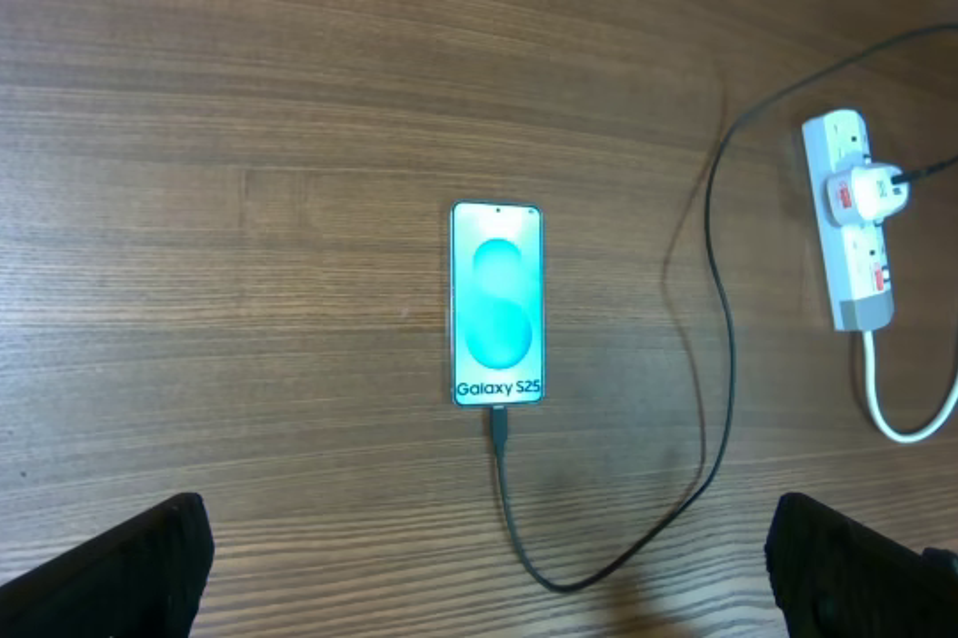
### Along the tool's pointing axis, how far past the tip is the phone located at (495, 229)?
Around 33.4 centimeters forward.

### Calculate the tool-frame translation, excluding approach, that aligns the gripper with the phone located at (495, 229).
It's 0.1 centimeters right and 5.3 centimeters down.

